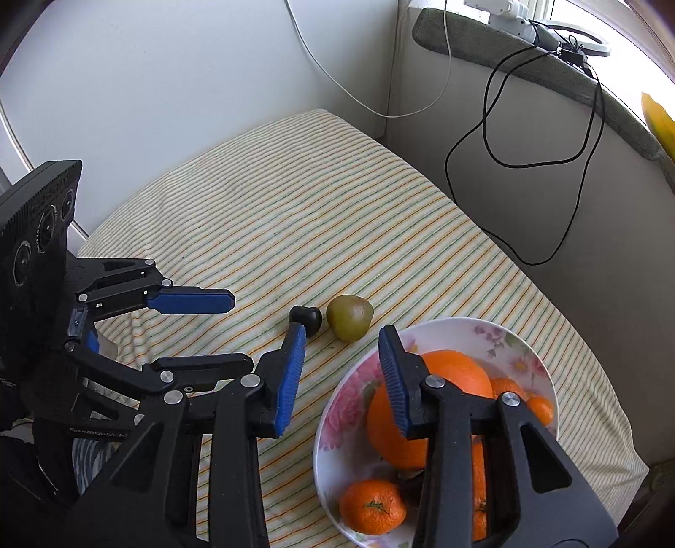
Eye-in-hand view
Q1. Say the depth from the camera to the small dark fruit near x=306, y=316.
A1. 17.7 centimeters.

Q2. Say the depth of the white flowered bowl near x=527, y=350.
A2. 14.4 centimeters.

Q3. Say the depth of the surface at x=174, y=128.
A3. 26.4 centimeters.

